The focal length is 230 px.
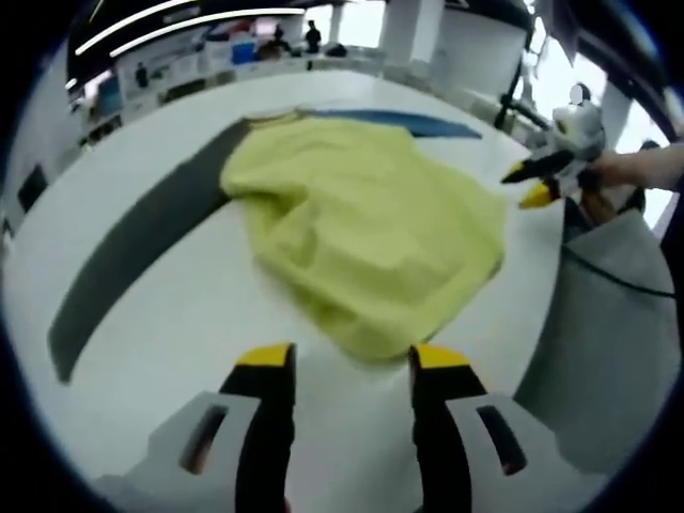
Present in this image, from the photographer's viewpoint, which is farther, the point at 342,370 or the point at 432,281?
the point at 432,281

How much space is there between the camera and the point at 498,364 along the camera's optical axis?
0.14 m

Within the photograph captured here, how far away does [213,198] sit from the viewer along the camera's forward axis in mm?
206

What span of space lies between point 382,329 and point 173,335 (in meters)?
0.15

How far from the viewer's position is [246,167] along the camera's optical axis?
22.1 centimetres

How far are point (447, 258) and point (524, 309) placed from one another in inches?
4.00

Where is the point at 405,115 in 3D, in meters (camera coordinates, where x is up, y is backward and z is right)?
(0.305, -0.441, 0.125)

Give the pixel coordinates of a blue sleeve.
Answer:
(401, 123)

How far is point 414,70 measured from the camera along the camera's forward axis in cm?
269.2

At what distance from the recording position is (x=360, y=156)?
0.28 metres

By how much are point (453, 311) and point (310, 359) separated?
0.11 m

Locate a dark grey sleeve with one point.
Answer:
[134, 251]

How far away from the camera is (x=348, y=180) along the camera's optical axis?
244 mm

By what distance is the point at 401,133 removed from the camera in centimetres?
33.1

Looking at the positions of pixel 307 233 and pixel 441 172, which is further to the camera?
pixel 441 172

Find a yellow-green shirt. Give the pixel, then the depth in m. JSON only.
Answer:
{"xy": [363, 230], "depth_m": 0.194}

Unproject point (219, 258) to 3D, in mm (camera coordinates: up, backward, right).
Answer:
(-6, -166, -108)

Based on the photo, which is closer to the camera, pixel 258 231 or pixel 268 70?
pixel 258 231

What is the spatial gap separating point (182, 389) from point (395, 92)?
3.007 ft

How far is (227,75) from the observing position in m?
1.55
